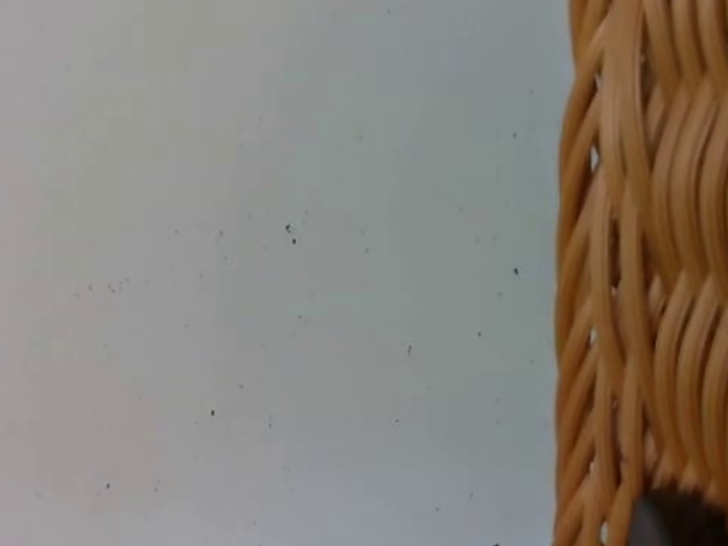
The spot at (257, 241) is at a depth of 0.274 meters.
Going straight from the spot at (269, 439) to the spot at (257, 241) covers 0.063 meters.
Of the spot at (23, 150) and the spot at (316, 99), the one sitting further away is the spot at (316, 99).
